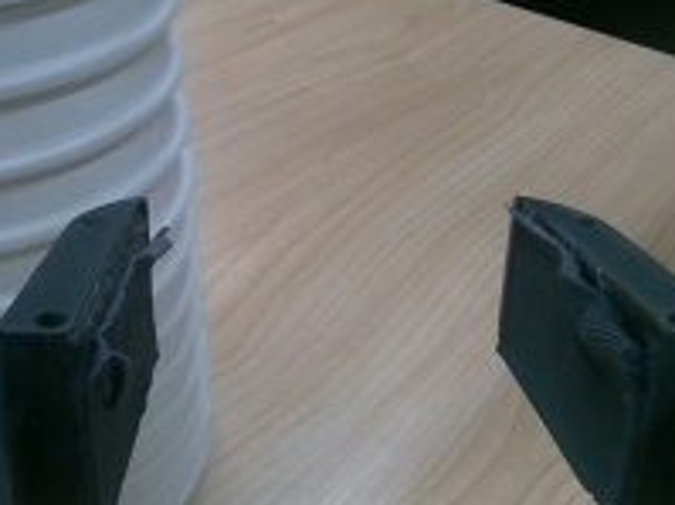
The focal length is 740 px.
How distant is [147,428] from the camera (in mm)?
175

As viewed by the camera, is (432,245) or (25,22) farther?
(432,245)

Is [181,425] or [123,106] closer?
[123,106]

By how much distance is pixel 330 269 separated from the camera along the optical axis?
291mm

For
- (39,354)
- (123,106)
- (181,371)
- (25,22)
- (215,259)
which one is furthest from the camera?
(215,259)

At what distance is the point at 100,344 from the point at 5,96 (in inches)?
2.12

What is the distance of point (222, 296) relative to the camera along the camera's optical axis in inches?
10.84

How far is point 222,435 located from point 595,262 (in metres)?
0.164

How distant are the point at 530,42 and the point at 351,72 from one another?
4.88 inches

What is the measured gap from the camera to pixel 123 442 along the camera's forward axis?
0.272 feet

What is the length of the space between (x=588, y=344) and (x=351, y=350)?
0.178 m

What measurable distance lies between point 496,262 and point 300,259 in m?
0.078

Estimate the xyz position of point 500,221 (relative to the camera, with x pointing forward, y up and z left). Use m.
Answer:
(0.322, 0.013, -0.068)

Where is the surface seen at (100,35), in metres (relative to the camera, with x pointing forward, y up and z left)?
(0.116, 0.036, 0.039)

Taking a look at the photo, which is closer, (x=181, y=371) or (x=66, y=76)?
(x=66, y=76)

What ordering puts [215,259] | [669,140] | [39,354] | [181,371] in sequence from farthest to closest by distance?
[669,140]
[215,259]
[181,371]
[39,354]

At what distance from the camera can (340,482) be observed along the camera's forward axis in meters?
0.221

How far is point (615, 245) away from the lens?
92 mm

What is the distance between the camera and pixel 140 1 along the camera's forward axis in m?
0.123

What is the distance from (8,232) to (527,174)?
0.275 metres

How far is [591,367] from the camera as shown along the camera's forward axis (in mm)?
86

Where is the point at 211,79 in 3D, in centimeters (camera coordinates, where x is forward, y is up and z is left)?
(40.5, 9.7, 7.1)

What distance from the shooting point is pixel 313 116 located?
0.379 metres
